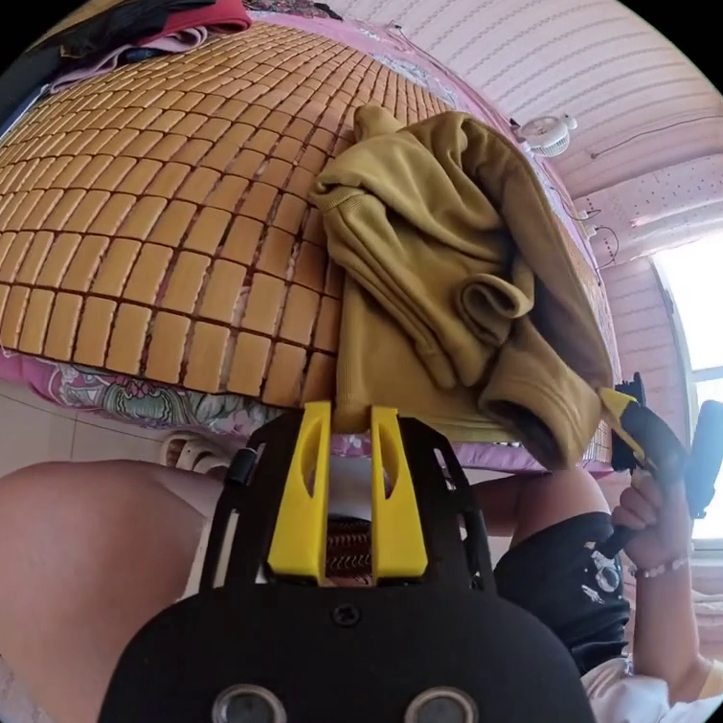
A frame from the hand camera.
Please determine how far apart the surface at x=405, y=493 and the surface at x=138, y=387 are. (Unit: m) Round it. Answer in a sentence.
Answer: Between the surface at x=405, y=493 and the surface at x=138, y=387, the distance is 0.16m.
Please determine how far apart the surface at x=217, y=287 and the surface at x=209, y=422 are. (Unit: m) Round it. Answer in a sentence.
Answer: Between the surface at x=217, y=287 and the surface at x=209, y=422, the distance is 0.08m.
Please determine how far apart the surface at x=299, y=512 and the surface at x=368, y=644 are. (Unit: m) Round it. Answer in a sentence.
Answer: Between the surface at x=299, y=512 and the surface at x=368, y=644, the distance is 0.04m.
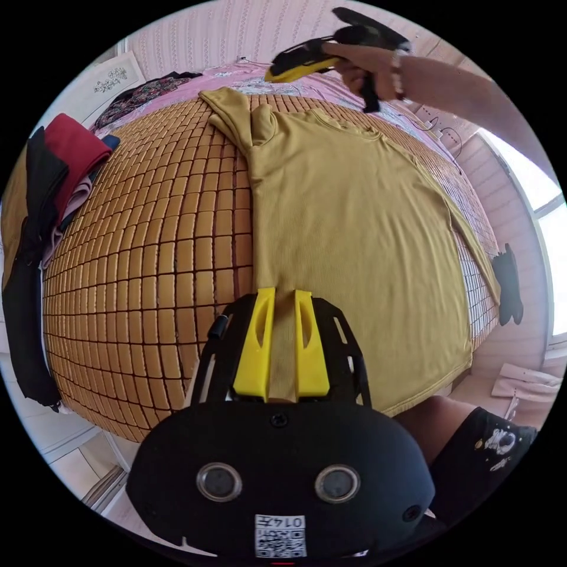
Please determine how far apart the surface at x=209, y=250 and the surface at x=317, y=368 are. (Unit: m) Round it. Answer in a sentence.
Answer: Between the surface at x=209, y=250 and the surface at x=317, y=368, the distance is 0.17m.
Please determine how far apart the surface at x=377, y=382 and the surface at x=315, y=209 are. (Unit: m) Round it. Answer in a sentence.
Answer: Between the surface at x=377, y=382 and the surface at x=315, y=209, the distance is 0.24m.
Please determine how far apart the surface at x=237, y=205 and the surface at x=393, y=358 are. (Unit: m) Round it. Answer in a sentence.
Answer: Between the surface at x=237, y=205 and the surface at x=393, y=358, the distance is 0.29m.
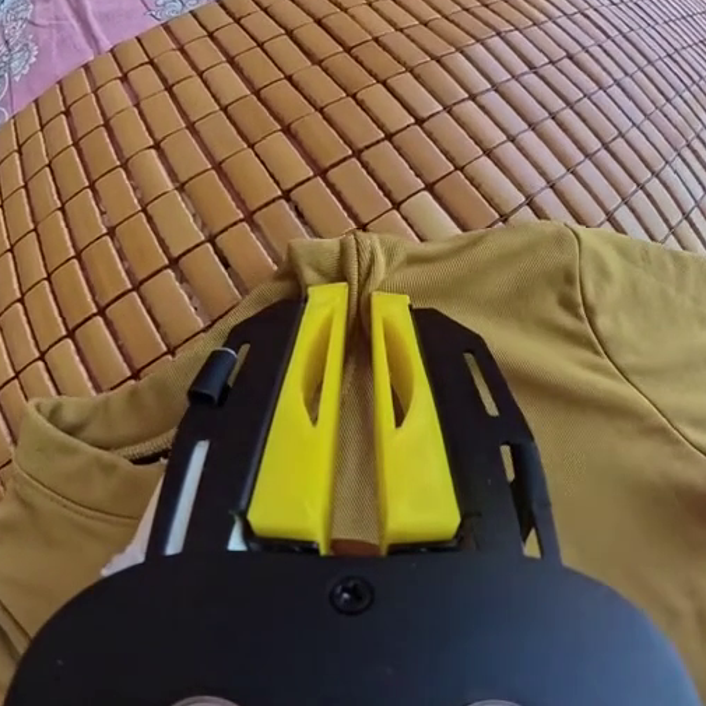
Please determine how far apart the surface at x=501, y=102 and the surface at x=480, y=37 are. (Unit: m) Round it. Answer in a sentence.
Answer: Between the surface at x=501, y=102 and the surface at x=480, y=37, the distance is 0.07m.
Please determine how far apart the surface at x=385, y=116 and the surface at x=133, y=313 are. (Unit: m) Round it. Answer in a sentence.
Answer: Between the surface at x=385, y=116 and the surface at x=133, y=313, the distance is 0.19m.
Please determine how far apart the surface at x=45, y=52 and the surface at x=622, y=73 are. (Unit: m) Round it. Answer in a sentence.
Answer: Between the surface at x=45, y=52 and the surface at x=622, y=73, the distance is 0.51m.
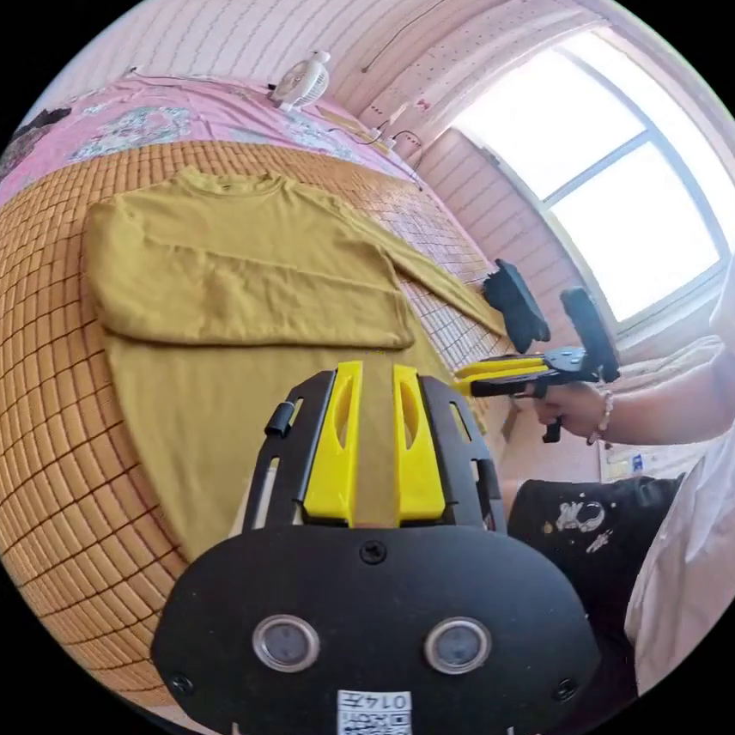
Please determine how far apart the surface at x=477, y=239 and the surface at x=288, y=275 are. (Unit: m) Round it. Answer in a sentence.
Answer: Between the surface at x=477, y=239 and the surface at x=288, y=275, the distance is 1.56m.
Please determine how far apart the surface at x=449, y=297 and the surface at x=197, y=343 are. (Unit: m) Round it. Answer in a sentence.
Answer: Between the surface at x=449, y=297 and the surface at x=197, y=343, the distance is 0.50m.
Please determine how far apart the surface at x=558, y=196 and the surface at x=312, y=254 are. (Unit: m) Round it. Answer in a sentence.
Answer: Between the surface at x=558, y=196 and the surface at x=312, y=254, the distance is 1.78m.
